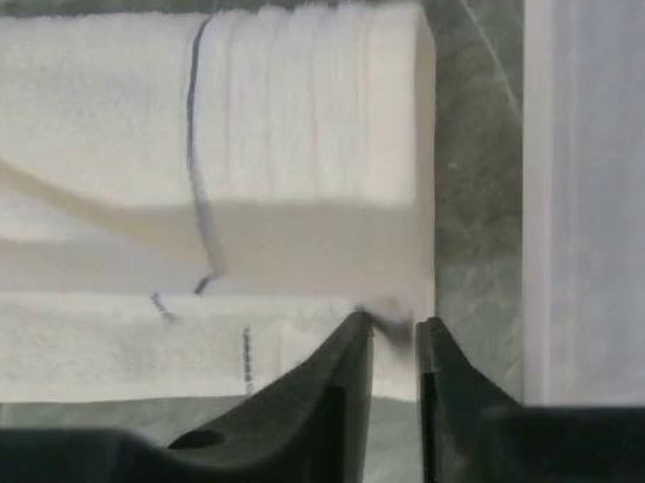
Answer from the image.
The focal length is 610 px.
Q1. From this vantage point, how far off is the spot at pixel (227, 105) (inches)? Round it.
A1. 8 in

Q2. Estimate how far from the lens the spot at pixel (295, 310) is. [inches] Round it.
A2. 9 in

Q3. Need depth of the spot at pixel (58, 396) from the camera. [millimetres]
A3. 252 mm

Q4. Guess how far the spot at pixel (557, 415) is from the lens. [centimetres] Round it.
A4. 4 cm

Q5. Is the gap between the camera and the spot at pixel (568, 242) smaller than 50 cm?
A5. yes

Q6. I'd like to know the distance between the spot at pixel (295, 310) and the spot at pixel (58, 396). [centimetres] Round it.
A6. 10 cm

